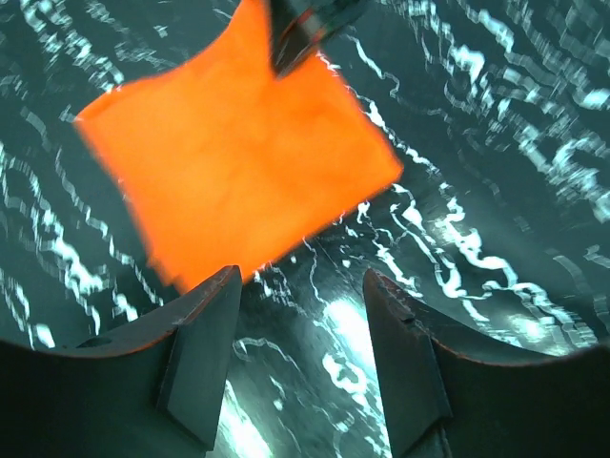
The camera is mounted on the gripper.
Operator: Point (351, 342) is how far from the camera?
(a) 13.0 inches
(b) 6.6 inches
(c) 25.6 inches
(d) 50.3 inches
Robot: a
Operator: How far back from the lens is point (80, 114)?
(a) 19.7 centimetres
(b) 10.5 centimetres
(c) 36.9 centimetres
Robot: c
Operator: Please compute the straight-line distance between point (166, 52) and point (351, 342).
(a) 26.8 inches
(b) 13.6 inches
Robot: b
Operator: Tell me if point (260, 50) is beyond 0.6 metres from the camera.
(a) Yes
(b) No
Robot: b
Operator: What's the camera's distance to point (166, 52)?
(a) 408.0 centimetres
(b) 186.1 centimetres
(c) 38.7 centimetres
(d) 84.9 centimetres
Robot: c
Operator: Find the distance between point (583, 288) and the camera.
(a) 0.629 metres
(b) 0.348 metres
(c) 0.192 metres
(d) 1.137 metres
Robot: b
